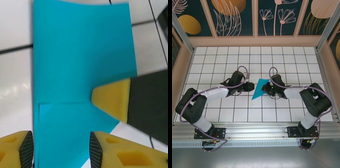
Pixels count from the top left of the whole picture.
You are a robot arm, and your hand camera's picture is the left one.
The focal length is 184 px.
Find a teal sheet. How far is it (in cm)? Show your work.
Pixel: (78, 58)
Opposite edges: (84, 4), (84, 162)
Span in pixels = 162 − 4 = 158 px
Real span ≈ 16.6 cm
Distance from the camera = focal length × real span / span in pixels = 184 × 16.6 / 158 = 19.3 cm
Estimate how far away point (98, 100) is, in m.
0.163
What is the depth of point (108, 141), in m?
0.078
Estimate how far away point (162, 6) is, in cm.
32.1
